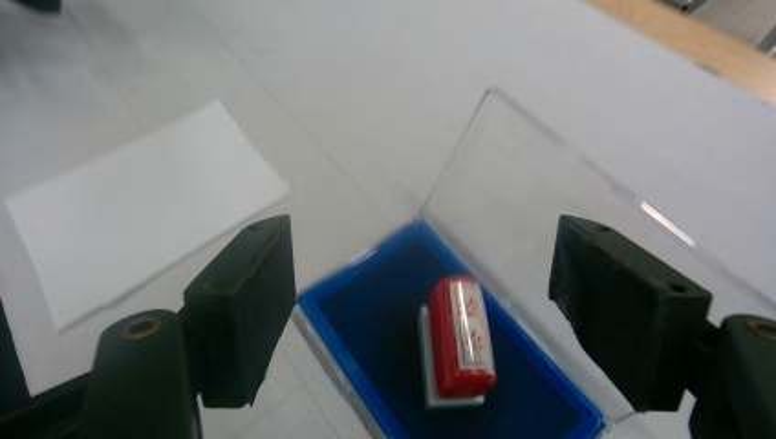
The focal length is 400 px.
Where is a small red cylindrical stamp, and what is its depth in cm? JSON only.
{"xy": [463, 368], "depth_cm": 15.5}
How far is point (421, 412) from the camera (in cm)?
17.5
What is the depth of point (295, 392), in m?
0.193
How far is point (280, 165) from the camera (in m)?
0.267
